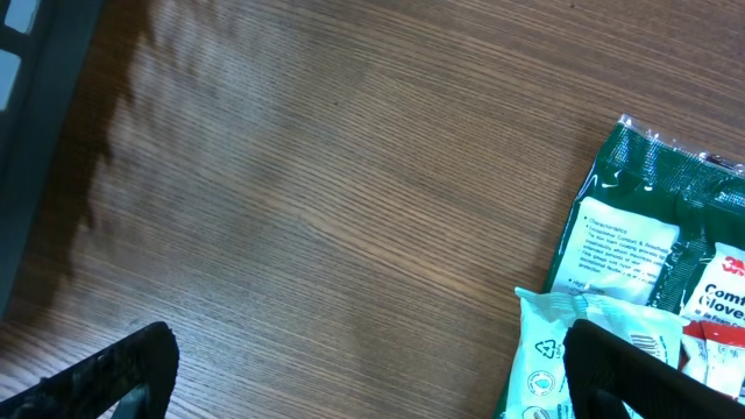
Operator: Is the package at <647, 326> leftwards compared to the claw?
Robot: no
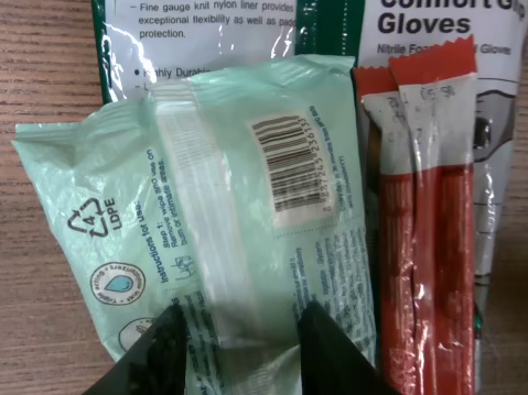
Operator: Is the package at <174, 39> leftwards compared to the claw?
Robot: yes
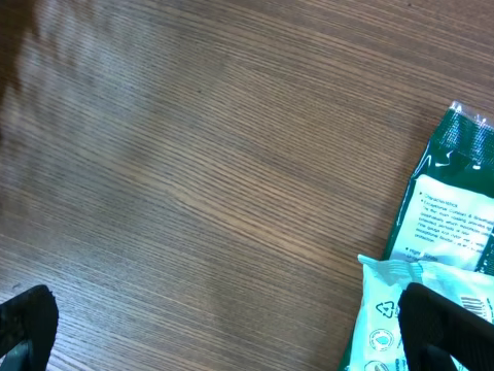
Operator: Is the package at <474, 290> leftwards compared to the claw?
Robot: no
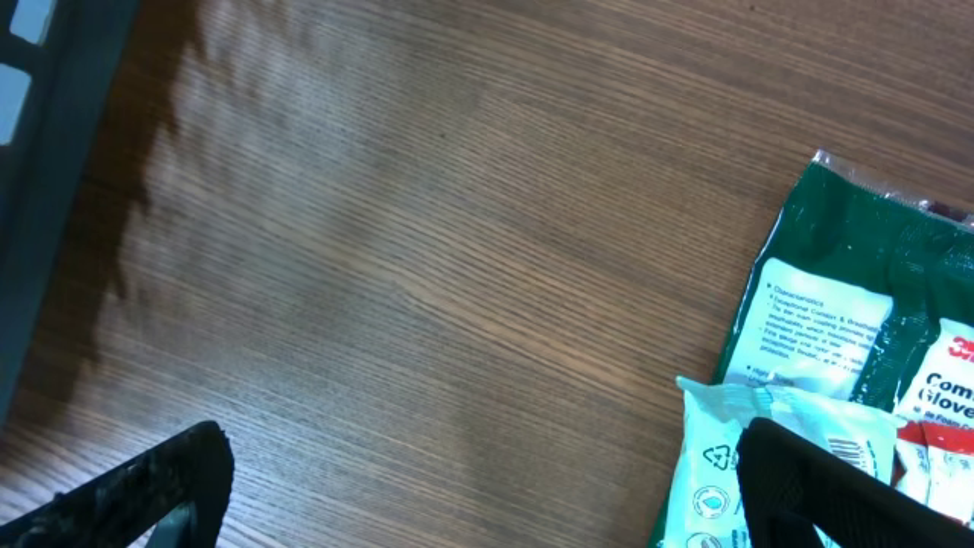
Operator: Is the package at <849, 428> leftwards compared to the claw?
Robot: no
